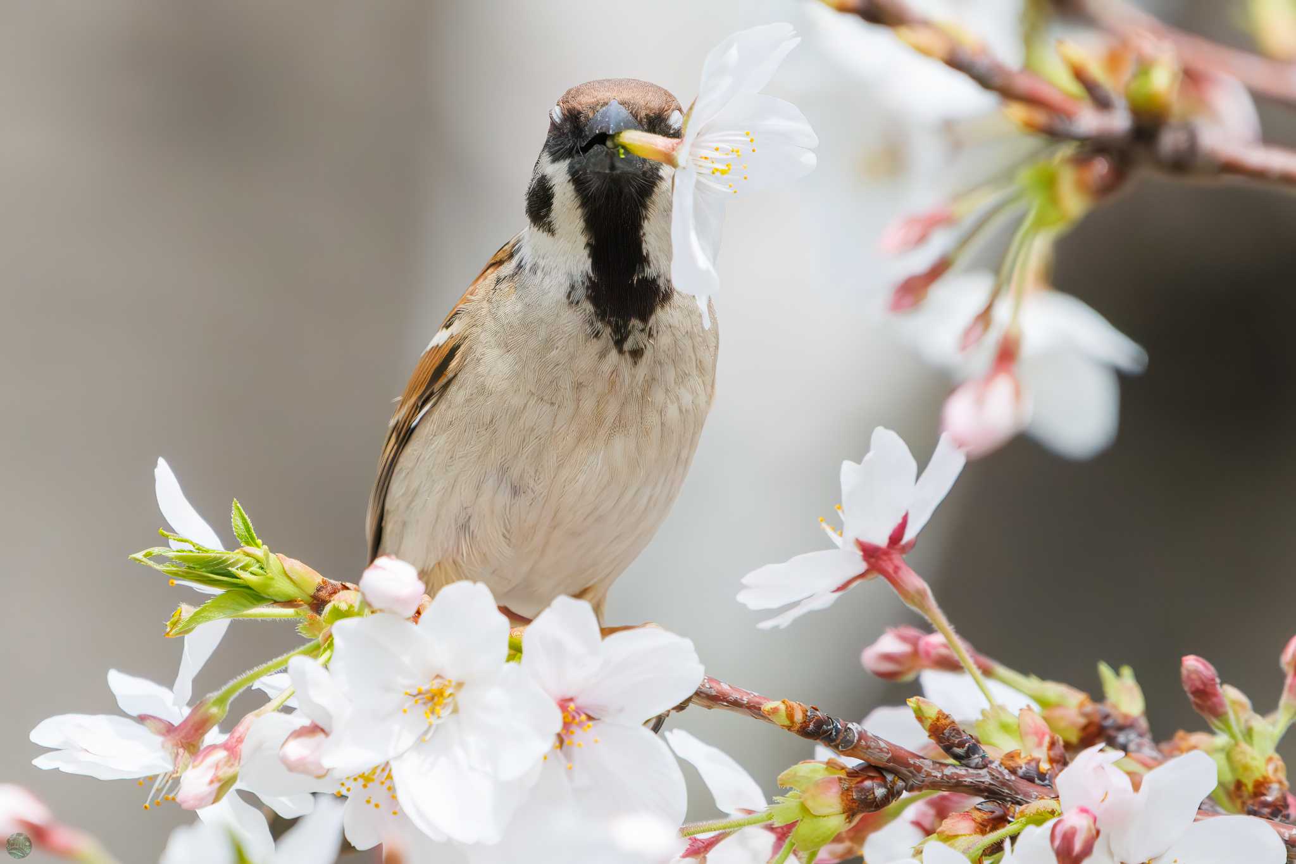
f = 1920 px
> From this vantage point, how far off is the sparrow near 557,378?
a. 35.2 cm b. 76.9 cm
a
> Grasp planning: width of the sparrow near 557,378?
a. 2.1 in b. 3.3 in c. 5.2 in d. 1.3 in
a
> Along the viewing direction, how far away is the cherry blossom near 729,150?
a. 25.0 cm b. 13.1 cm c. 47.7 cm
a
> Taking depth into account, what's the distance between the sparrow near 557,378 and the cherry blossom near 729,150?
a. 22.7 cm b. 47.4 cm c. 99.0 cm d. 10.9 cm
d
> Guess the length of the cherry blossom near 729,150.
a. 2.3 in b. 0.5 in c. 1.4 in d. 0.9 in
c
